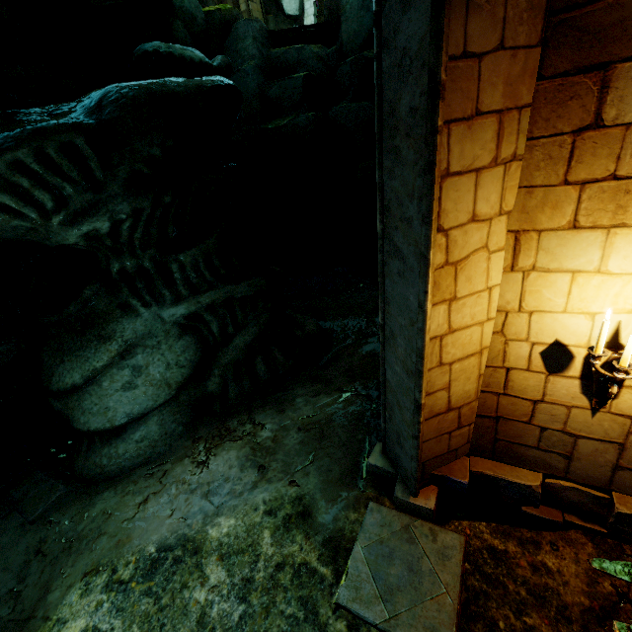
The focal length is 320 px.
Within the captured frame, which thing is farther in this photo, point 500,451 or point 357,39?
point 357,39

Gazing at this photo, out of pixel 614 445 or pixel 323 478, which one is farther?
pixel 323 478

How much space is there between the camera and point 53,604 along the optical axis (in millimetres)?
3789

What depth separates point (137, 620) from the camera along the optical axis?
340cm

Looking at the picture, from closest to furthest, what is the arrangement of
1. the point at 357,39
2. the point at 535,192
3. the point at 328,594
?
the point at 535,192 < the point at 328,594 < the point at 357,39

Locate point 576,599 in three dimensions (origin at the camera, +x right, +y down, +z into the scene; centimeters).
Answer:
(244, 266, 296)

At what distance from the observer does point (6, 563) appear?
14.5ft

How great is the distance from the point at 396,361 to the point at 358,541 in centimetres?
216

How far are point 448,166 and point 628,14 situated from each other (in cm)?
119

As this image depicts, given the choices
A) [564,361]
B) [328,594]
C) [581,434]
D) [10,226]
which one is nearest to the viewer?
[564,361]

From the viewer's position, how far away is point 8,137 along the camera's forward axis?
356 centimetres

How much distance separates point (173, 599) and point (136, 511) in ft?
4.73

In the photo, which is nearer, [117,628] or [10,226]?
[117,628]

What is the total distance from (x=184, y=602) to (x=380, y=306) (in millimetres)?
3882

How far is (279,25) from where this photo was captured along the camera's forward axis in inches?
950

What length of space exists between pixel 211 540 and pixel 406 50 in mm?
5309

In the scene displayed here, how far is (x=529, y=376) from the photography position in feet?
10.0

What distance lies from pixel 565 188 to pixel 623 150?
344mm

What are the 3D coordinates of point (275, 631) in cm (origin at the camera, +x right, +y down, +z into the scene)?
(-41, 312, 313)

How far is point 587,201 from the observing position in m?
2.29

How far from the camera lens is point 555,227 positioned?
96.0 inches

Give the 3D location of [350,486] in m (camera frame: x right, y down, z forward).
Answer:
(0.46, 2.29, 4.25)

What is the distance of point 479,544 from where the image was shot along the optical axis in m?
3.44
